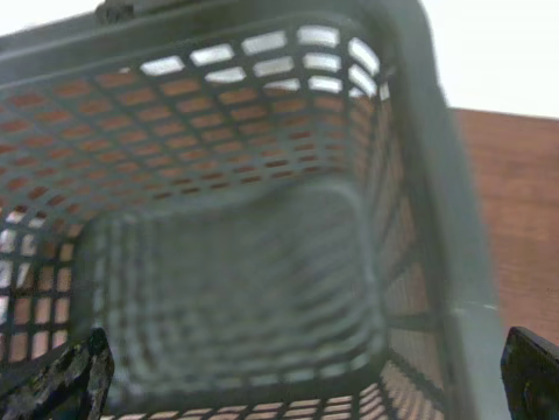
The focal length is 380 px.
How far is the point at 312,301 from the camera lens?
400 mm

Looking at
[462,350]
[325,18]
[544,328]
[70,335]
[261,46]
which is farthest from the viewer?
[70,335]

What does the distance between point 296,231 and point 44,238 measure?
28.2 centimetres

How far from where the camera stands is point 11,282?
1.312ft

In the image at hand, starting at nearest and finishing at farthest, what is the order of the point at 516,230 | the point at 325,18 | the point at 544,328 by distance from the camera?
1. the point at 325,18
2. the point at 544,328
3. the point at 516,230

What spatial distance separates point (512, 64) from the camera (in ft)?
1.150

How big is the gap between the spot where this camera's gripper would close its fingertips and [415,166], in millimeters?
108

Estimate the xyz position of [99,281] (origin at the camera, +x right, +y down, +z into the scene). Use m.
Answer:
(-0.215, 0.086, 0.471)

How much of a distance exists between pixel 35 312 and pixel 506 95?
0.562 meters

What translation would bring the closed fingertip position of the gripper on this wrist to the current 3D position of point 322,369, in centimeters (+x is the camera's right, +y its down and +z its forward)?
(3.6, 12.6, 28.5)

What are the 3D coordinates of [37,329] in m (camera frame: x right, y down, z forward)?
(-0.253, 0.126, 0.416)

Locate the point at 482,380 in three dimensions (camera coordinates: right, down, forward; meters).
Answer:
(0.073, 0.061, 0.129)

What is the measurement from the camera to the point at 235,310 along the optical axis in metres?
0.419

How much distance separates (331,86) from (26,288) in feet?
1.226

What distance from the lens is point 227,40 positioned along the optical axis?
0.241 meters

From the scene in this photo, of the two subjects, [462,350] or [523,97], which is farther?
[523,97]

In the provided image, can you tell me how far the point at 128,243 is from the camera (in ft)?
1.561

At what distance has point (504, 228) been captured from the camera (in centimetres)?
39.5

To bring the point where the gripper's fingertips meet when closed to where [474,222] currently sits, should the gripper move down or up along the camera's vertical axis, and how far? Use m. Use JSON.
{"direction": "up", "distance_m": 0.030}

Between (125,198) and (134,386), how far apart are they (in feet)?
0.686

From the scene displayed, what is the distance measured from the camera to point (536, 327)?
0.362 metres

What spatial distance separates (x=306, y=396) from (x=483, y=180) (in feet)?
1.000

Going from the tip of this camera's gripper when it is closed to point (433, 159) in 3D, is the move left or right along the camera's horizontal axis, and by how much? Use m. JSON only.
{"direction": "right", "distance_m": 0.058}

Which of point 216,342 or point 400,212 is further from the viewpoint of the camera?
point 216,342

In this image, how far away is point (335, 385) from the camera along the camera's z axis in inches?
14.64

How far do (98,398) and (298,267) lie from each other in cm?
33.3

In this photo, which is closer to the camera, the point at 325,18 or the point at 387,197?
the point at 325,18
